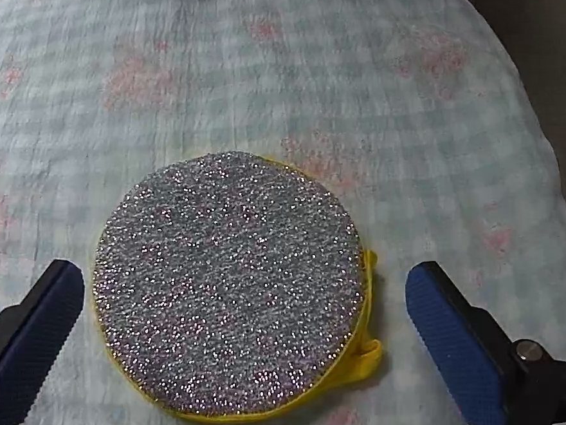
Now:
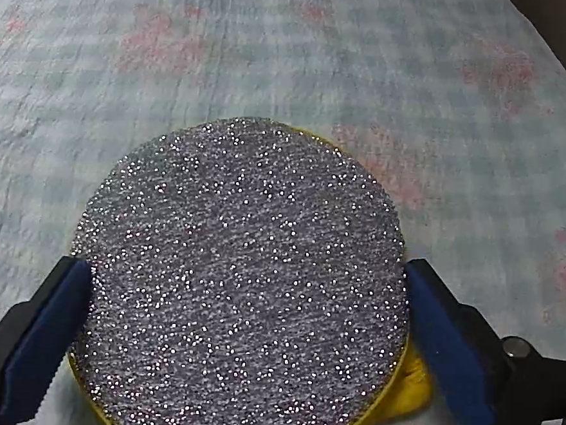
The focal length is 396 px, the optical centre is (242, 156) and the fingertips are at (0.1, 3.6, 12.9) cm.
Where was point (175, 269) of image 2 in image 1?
[181, 277]
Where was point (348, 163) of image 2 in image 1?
[308, 186]
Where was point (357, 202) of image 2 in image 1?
[314, 217]
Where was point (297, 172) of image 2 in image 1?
[268, 197]
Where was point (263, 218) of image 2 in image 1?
[243, 236]
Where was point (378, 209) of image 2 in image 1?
[331, 220]
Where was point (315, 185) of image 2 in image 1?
[282, 207]
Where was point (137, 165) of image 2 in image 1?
[147, 193]
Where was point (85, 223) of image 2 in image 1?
[107, 238]
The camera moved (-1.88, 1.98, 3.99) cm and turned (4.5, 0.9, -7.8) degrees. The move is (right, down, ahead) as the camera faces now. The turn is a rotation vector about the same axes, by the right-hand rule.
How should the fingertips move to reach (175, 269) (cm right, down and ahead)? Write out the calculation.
In image 1: (181, 277)
Lens distortion: too large to triangulate
Estimated depth ≈ 10.3 cm
Right of the camera ≈ -1.8 cm
Down from the camera ≈ 3.1 cm
From the fingertips = (right, down, depth) - fingertips = (-1.8, 3.1, 10.3) - (0.1, 3.6, 12.9) = (-1.9, -0.5, -2.6) cm
Would closing now pinch that exact spot? maybe
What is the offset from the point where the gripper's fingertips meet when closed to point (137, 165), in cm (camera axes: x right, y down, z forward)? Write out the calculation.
In image 1: (147, 193)
Lens distortion: small
With the camera's turn undone = (147, 193) rotated by (-4.5, -0.9, 7.8) degrees = (133, 211)
Shift in y = 211 - 165 = 46 px
Pixels from centre = 211 - 156 = 55 px
Depth = (focal length * move down - pixels from centre * move ahead) / shift = (396 * 1.98 - 55 * 3.99) / 46 = (784.08 - 219.45) / 46 = 564.63 / 46 = 12.3 cm
Right of the camera = (x - centre x) * depth / focal length = (137 - 242) * 12.3 / 396 = -3.3 cm
Down from the camera = (y - centre y) * depth / focal length = (165 - 156) * 12.3 / 396 = 0.3 cm
From the fingertips = (right, down, depth) - fingertips = (-3.3, 0.3, 12.3) - (0.1, 3.6, 12.9) = (-3.4, -3.3, -0.6) cm
Would closing now pinch that exact spot? no
